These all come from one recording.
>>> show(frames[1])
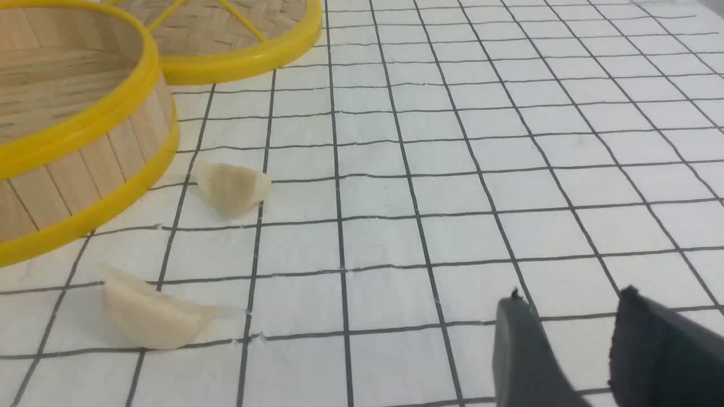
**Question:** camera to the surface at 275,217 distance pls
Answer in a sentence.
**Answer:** The surface at 275,217 appears at a camera distance of 312 millimetres.

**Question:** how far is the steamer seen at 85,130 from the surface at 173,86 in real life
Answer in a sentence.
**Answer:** The direct distance between the surface at 173,86 and the steamer seen at 85,130 works out to 161 millimetres.

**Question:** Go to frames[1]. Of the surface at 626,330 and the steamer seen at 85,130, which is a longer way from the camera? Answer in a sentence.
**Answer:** For the surface at 626,330 versus the steamer seen at 85,130, the deeper object is the steamer seen at 85,130.

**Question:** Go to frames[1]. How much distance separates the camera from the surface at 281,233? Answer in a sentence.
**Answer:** From the lens, the surface at 281,233 is about 302 millimetres away.

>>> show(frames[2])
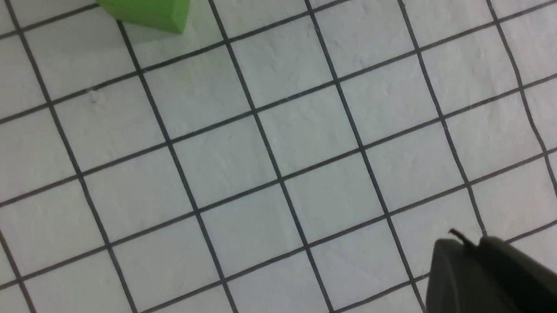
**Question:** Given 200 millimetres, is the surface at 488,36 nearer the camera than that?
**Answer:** no

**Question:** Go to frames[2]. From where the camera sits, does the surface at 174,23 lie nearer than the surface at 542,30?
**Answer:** yes

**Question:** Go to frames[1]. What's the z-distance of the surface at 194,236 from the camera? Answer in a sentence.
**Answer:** Measured from the camera, the surface at 194,236 is 300 millimetres away.

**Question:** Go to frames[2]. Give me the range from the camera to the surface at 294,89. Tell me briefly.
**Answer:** The depth of the surface at 294,89 is 254 millimetres.

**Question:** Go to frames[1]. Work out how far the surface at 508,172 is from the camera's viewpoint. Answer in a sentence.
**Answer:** In camera coordinates, the surface at 508,172 has a depth of 344 millimetres.

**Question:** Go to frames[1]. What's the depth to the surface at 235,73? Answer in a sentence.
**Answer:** The camera sees the surface at 235,73 at a depth of 428 millimetres.

